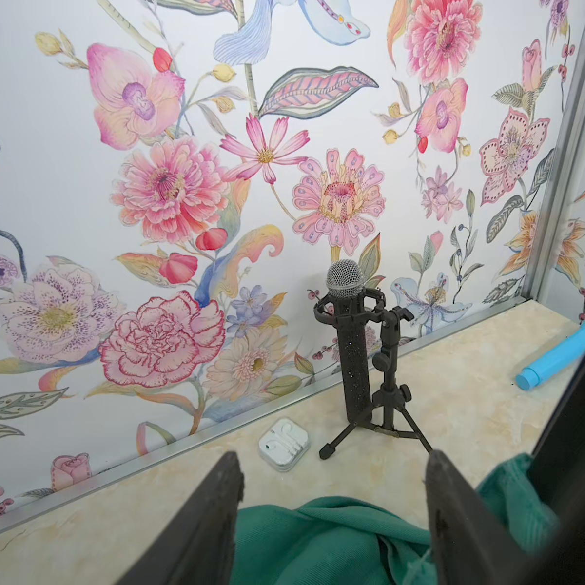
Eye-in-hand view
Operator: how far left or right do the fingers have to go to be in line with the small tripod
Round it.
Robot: 3in to the right.
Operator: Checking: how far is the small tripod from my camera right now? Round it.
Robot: 17in.
